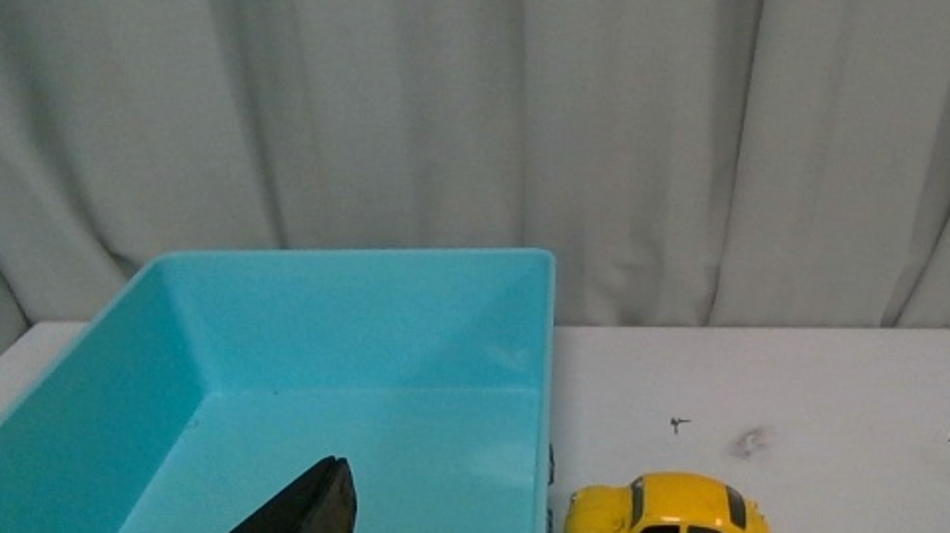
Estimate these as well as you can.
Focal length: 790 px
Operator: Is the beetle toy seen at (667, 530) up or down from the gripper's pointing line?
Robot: It's down in the gripper's frame.
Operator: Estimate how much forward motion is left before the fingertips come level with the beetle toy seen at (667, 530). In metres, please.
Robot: 0.197 metres in the pointing direction.
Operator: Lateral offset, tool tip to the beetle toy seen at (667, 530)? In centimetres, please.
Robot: Just about 3.0 centimetres right.
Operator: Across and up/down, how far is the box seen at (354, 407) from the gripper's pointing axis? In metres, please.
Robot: Shift 0.158 metres left and 0.244 metres down.
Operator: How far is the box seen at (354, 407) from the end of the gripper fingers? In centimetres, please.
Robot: 43.6 centimetres in a straight line.
